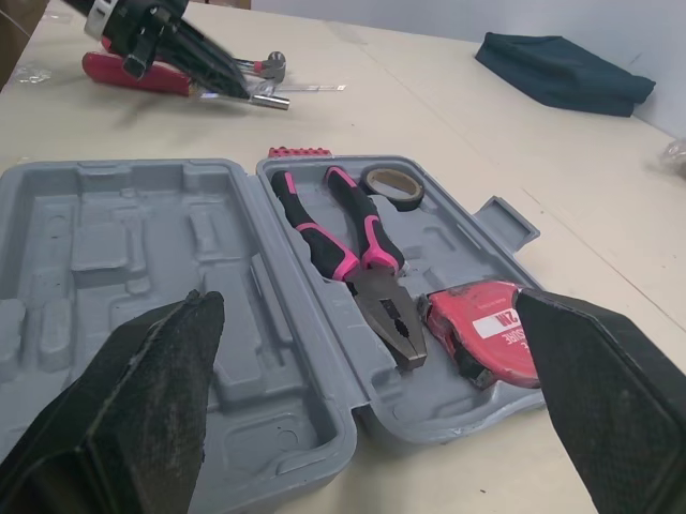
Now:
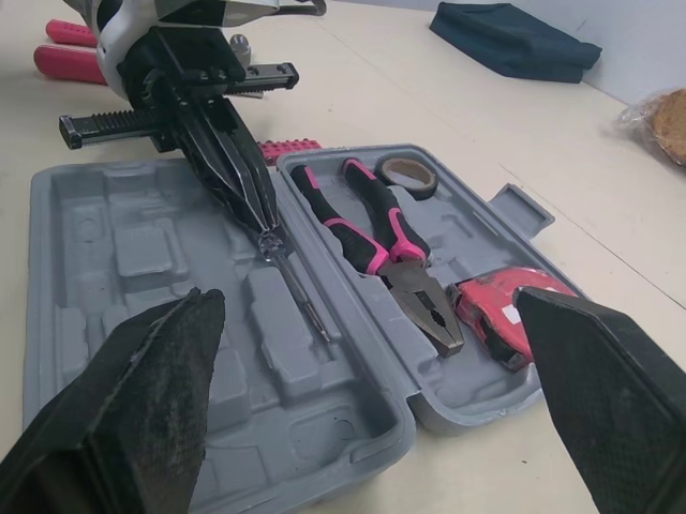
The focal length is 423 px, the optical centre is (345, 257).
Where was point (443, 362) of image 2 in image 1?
[405, 375]
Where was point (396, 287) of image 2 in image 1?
[361, 294]
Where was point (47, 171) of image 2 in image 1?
[20, 168]
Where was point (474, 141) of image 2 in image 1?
[472, 157]
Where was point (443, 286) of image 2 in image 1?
[413, 296]
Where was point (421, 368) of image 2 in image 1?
[376, 379]
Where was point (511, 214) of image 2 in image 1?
[497, 227]
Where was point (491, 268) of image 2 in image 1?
[468, 280]
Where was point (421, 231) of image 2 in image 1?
[398, 241]
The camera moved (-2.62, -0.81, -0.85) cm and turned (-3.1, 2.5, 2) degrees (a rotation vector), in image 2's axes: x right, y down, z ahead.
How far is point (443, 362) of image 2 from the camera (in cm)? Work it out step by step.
In image 1: (405, 375)
Lens distortion: small
Without the rotation = (405, 375) rotated by (3.1, -2.5, -2) degrees = (389, 348)
Parallax in x = 389 - 443 = -54 px
Pixels from centre = 389 - 345 = 44 px
Depth = (focal length * move right - pixels from centre * move ahead) / parallax = (423 * (-2.62) - 44 * (-0.85)) / (-54) = (-1108.26 - (-37.4)) / (-54) = -1070.86 / (-54) = 19.8 cm
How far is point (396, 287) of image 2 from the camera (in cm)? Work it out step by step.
In image 1: (361, 294)
Lens distortion: small
Without the rotation = (361, 294) rotated by (3.1, -2.5, -2) degrees = (343, 271)
Parallax in x = 343 - 396 = -53 px
Pixels from centre = 343 - 345 = -2 px
Depth = (focal length * move right - pixels from centre * move ahead) / parallax = (423 * (-2.62) - (-2) * (-0.85)) / (-53) = (-1108.26 - 1.7) / (-53) = -1109.96 / (-53) = 20.9 cm
